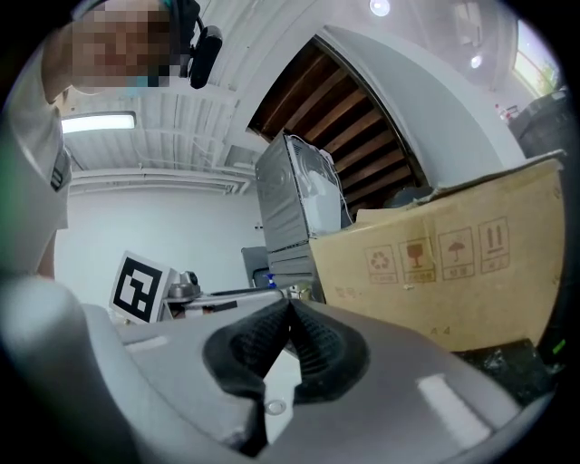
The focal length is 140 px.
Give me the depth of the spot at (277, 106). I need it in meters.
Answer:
1.263 meters
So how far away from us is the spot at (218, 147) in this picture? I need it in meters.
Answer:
1.541 meters
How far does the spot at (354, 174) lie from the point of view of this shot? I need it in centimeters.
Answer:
179.6 centimeters
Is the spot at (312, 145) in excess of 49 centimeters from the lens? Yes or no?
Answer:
yes
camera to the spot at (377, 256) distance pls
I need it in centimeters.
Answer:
21.8 centimeters
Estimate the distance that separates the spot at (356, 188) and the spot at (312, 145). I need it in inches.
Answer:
49.4 inches
